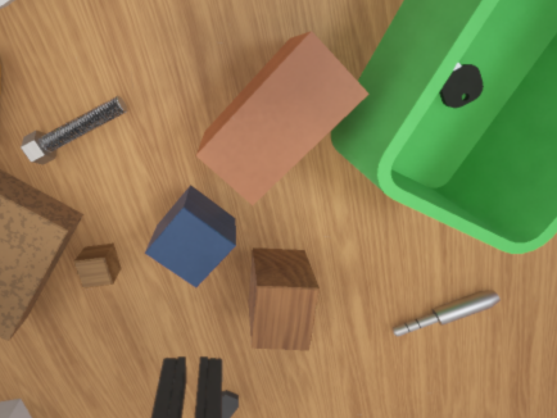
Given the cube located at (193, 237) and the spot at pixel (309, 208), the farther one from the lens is the spot at pixel (309, 208).
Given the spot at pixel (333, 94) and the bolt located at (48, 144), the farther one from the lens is the bolt located at (48, 144).
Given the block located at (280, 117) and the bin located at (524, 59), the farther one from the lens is the bin.
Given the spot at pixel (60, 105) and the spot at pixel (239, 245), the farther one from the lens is the spot at pixel (239, 245).
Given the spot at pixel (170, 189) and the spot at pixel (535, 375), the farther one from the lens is the spot at pixel (535, 375).
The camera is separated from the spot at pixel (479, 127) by 214 mm.
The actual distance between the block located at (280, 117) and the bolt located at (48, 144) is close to 129 mm.
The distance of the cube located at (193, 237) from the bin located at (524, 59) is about 196 mm.
